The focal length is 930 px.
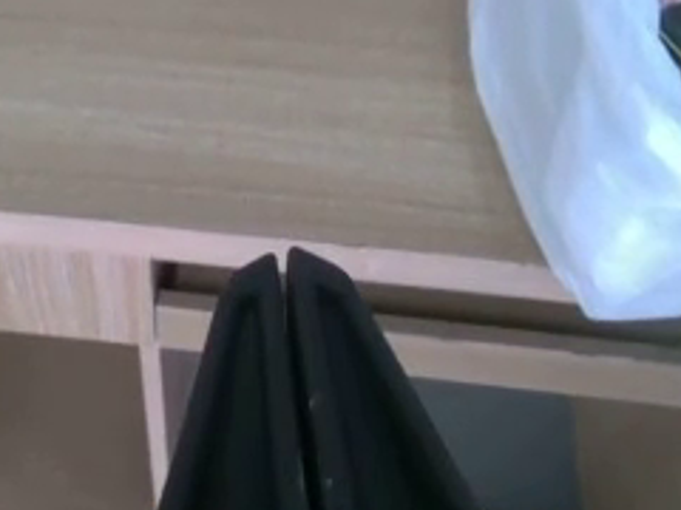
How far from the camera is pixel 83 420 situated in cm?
98.7

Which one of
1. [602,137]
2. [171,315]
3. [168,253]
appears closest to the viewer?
[602,137]

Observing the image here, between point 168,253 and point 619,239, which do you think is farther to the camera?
point 168,253

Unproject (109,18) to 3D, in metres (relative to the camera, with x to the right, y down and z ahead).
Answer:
(-0.139, -0.142, 0.552)

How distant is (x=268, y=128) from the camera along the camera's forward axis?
20.19 inches

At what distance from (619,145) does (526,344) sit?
0.623 ft

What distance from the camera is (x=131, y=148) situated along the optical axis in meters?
0.491

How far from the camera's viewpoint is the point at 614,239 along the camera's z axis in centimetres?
41.4

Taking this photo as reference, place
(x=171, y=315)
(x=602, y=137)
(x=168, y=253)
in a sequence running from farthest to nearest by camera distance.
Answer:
1. (x=171, y=315)
2. (x=168, y=253)
3. (x=602, y=137)

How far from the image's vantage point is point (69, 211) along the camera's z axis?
0.460 meters

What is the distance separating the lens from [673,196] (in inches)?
15.71

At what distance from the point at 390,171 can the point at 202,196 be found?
0.100 metres

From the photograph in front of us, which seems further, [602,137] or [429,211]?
[429,211]

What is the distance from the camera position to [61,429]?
977 mm

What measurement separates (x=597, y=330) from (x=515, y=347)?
0.176 ft

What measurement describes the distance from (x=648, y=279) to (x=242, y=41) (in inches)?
10.47

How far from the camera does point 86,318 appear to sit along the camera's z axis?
0.548 m

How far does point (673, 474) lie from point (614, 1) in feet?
1.984

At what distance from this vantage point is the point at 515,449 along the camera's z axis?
1.164 metres

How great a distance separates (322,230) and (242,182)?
4.9 cm

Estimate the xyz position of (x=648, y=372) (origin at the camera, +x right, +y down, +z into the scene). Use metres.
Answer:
(0.176, 0.070, 0.576)

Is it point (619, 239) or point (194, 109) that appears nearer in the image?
point (619, 239)

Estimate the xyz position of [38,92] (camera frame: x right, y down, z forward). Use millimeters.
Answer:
(-169, -92, 508)
